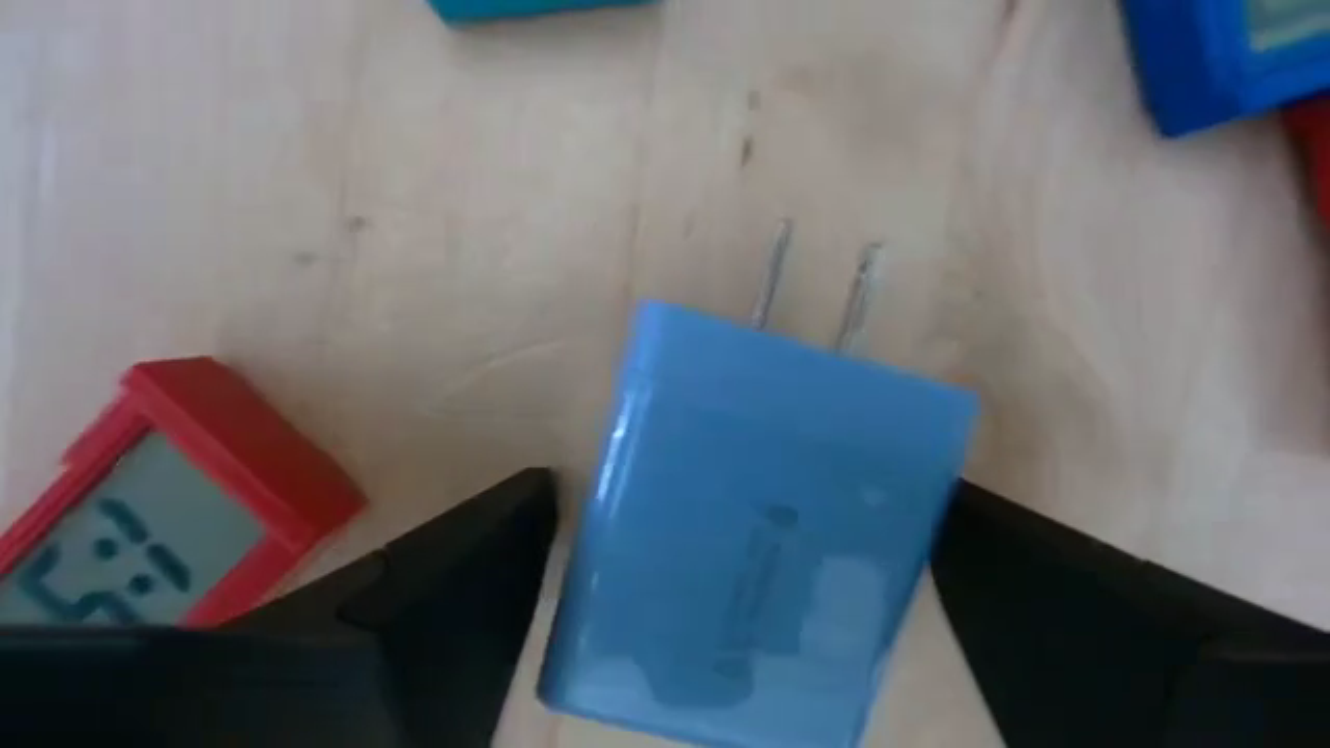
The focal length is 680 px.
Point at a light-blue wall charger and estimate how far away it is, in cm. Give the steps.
Pixel: (782, 460)
Opposite edges: (590, 500), (910, 590)
Apparent size = sqrt((910 - 590)**2 + (590 - 500)**2) = 332 px
Real size ~ 4.3 cm
Distance from the camera = focal length * real size / apparent size = 680 * 4.3 / 332 = 8.8 cm
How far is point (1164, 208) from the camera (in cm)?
10.8
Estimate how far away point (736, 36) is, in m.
0.101
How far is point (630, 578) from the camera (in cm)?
8.4
